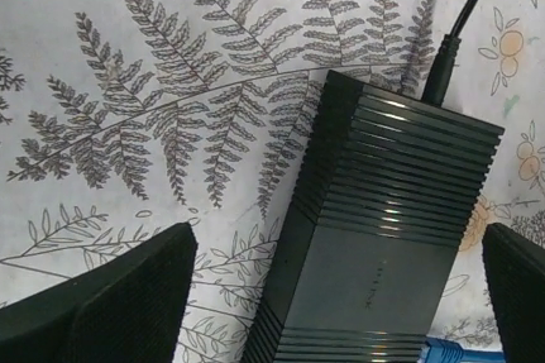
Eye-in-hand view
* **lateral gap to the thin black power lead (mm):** right by 36
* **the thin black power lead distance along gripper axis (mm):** 72
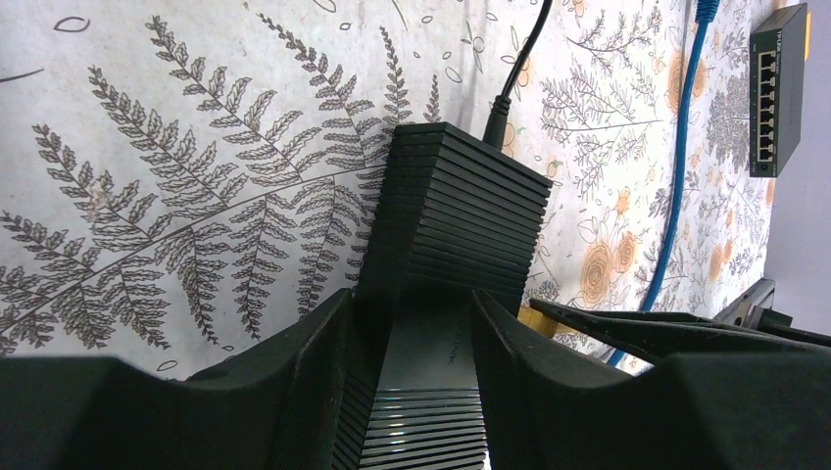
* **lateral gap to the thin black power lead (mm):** right by 34
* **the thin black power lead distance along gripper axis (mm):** 64
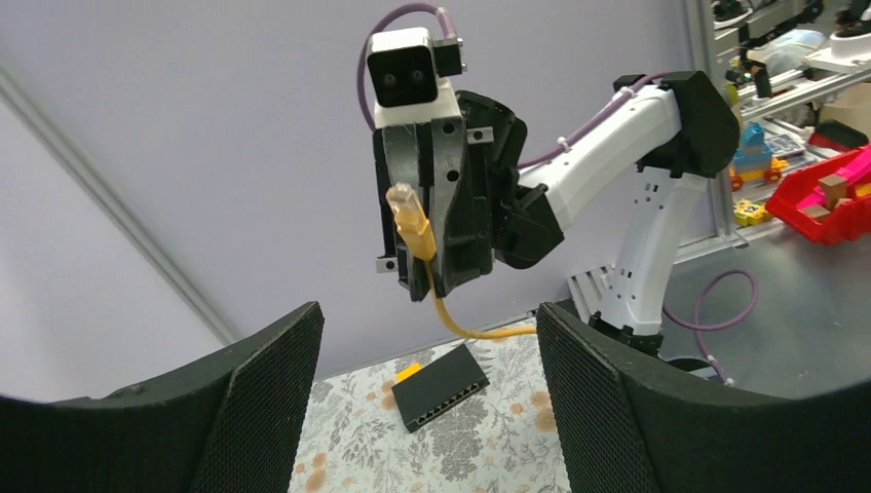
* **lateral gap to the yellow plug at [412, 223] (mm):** left by 9
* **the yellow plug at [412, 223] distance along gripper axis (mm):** 52
